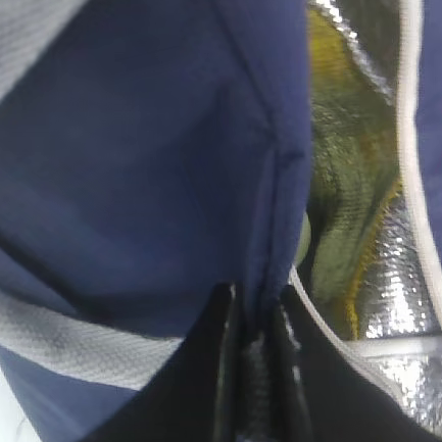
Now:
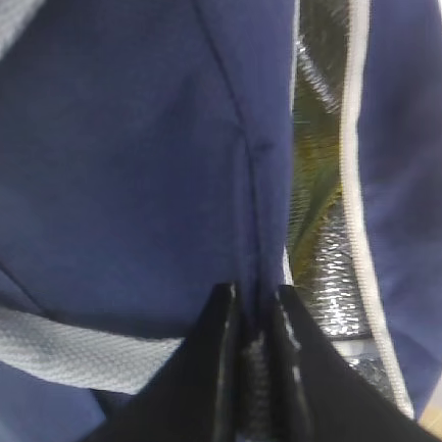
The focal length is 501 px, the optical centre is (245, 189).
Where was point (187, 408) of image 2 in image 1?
on the gripper
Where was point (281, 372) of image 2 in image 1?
on the gripper
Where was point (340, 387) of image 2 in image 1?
on the gripper
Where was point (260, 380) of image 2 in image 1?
on the gripper
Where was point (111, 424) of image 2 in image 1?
on the gripper
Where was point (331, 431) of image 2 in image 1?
on the gripper
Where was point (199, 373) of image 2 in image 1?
on the gripper
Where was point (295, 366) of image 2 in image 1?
on the gripper
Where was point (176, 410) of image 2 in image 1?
on the gripper
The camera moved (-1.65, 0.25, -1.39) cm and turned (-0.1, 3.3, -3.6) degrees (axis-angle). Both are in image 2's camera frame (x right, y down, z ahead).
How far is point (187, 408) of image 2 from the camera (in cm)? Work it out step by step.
Match in image 1: it moves with the camera, so can't triangulate
Depth ≈ 7.0 cm
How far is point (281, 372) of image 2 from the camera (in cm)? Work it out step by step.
Match in image 1: it moves with the camera, so can't triangulate
Depth ≈ 8.7 cm
